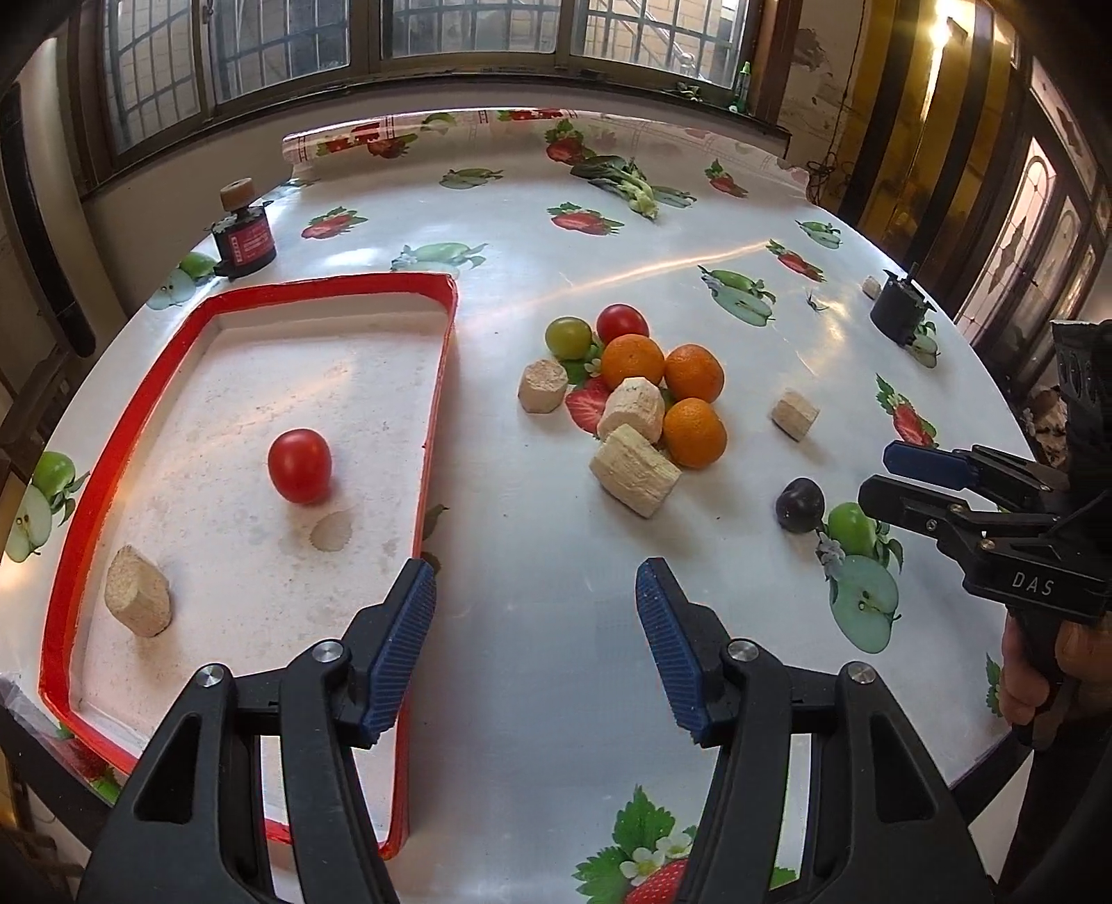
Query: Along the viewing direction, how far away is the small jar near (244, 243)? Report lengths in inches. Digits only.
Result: 11.6
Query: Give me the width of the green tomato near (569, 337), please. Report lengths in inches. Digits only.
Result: 1.1
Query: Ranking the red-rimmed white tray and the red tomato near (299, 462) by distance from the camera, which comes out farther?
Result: red-rimmed white tray
